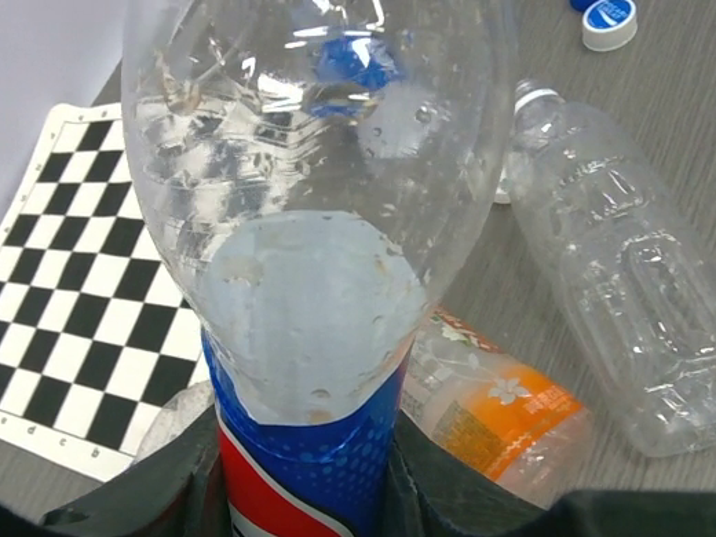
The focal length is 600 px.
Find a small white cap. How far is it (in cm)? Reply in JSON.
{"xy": [599, 35], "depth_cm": 36.1}
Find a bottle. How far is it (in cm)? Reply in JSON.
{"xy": [689, 379], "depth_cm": 22.7}
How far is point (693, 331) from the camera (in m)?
0.23
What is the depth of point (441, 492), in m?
0.08
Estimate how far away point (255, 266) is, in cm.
7.1
